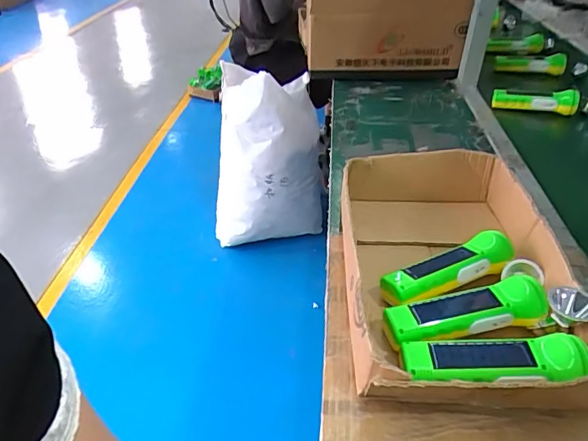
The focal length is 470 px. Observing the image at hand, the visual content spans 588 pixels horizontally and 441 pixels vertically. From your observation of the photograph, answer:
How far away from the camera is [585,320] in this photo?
0.442 m

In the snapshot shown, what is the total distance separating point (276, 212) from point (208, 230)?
0.278 meters

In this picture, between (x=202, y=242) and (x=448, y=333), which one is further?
(x=202, y=242)

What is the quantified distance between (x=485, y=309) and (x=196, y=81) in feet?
8.508

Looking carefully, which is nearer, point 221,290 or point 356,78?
point 356,78

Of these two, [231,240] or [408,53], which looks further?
[231,240]

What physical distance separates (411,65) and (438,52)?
73 millimetres

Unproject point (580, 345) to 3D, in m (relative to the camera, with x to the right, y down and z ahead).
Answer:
(0.263, 0.115, 0.429)

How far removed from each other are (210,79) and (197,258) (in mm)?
1359

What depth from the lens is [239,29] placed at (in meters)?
1.676

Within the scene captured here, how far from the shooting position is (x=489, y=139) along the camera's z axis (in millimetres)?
887

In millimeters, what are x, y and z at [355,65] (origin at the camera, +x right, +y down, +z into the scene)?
(148, -375, 1131)

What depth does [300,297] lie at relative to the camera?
5.104 feet

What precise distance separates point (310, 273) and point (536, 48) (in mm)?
982

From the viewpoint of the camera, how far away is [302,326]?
1.482 meters

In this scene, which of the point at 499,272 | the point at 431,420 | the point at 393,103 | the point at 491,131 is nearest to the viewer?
the point at 431,420

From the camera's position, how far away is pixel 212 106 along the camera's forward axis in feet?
8.296

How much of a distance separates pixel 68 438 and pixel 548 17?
6.521 feet

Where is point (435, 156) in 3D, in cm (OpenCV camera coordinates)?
(20.6, -9.3, 68.1)

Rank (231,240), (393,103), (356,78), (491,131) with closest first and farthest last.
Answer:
(491,131) → (393,103) → (356,78) → (231,240)

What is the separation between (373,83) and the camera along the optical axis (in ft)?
3.700

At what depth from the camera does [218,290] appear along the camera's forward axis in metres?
1.667

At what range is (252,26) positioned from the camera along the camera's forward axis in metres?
1.609
